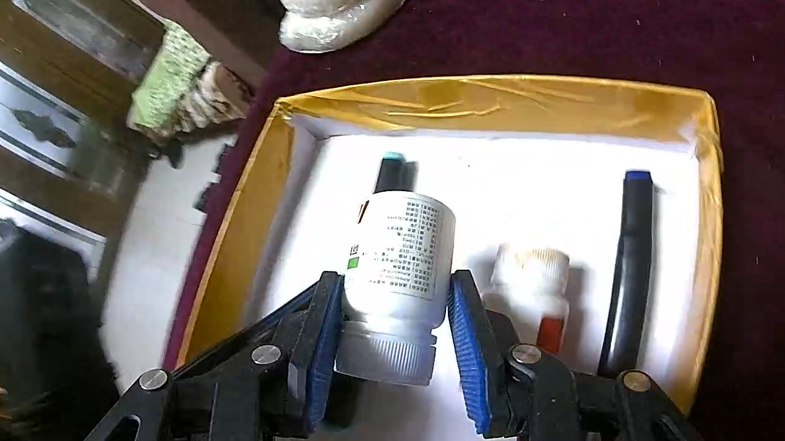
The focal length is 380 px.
Of the two sideways gaps around the maroon cloth at (523, 10), is the gap to the left border the larger one?
=> yes
Is it false that the maroon cloth at (523, 10) sits right of the photo's centre?
=> no
